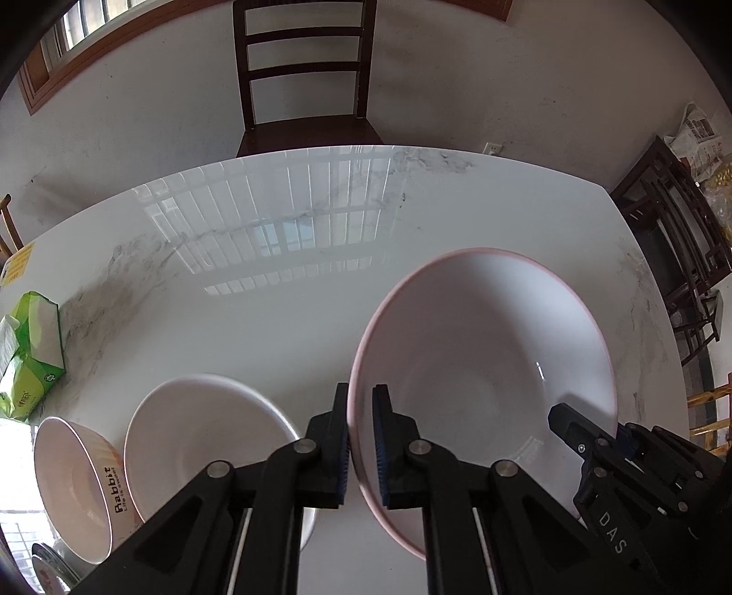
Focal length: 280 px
Input: Where along the depth axis is the surface at (302, 367), counting from the camera? No need to be exact.
Output: 20cm
Input: Say which is nearer to the lens: the surface at (492, 304) or the surface at (304, 290).
Output: the surface at (492, 304)
Input: Looking at this photo, what's the depth of the surface at (298, 256)? No need to be exact.
Output: 23cm
Input: How far does the surface at (502, 401) lie from the point of view of this shot? No need to be exact.
Output: 16cm
Input: Quick check: how far is the surface at (298, 256) from the surface at (492, 304)? No need to be exact.
Output: 16cm
Input: Measure the surface at (304, 290) to the surface at (302, 367), straight line. No need to be exact.
Output: 6cm
Input: Is the surface at (444, 159) less than 54cm from the camera?
Output: yes
